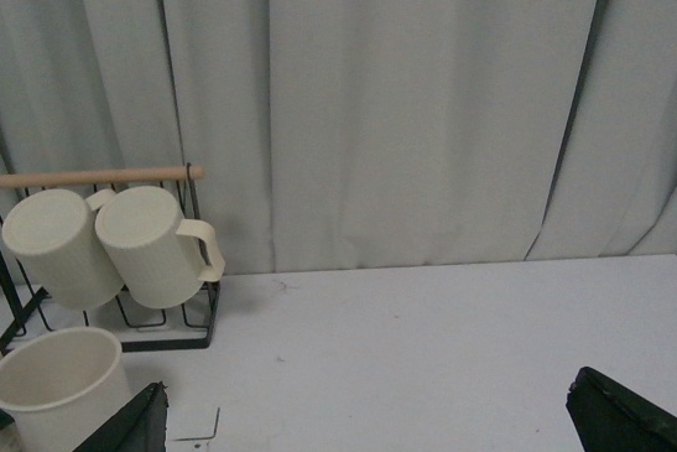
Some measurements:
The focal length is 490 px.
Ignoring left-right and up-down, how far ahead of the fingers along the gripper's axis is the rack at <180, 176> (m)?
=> 0.402 meters
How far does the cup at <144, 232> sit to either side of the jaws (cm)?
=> 15.2 centimeters left
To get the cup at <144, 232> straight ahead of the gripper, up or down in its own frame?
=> down
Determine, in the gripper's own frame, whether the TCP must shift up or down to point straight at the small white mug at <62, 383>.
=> down
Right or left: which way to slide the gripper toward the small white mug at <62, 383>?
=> left
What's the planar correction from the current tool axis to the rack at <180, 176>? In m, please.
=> 0.139 meters left and 0.093 meters down
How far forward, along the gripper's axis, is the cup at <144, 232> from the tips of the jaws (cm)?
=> 31.2 centimeters
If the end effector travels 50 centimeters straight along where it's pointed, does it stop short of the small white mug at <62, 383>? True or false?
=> false
